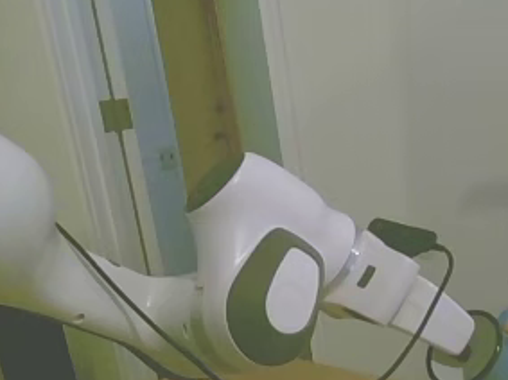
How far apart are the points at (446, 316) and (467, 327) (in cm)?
2.6
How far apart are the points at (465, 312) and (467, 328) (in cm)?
1.5
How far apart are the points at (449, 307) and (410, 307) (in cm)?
3.6
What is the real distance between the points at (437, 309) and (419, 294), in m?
0.020
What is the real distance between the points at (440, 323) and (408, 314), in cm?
3.0
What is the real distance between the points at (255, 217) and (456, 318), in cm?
19.7
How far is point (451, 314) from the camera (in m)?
0.614
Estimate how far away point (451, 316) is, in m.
0.614
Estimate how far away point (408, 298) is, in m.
0.609
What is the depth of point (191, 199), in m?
0.582
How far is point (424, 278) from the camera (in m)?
0.610
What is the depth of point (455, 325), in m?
0.617
